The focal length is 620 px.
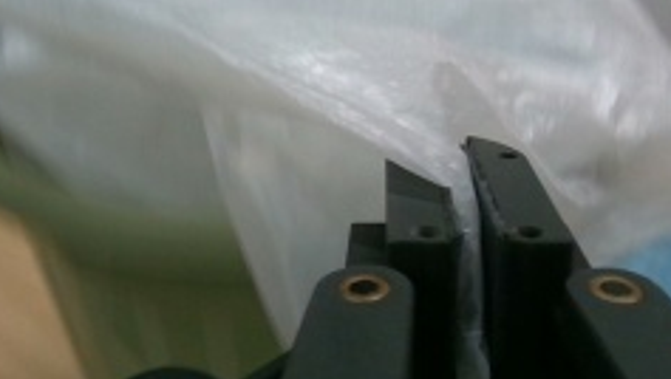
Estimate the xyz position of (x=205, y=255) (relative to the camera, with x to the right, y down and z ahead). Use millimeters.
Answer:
(-28, 14, 139)

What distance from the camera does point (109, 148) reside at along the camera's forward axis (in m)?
0.165

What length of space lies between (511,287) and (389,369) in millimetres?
24

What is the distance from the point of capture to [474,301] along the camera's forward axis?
84 millimetres

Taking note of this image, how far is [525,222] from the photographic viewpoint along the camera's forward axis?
0.077 m

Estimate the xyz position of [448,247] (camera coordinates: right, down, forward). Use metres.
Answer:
(0.015, 0.007, 0.078)

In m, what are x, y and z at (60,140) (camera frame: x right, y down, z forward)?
(-0.071, -0.013, 0.167)

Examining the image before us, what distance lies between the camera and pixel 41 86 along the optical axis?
0.168m

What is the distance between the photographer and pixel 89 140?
16.6 cm

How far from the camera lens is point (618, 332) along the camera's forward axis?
2.36 inches

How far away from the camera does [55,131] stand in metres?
0.167

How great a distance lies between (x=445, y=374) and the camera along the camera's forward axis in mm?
79

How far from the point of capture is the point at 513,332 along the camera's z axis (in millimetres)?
75
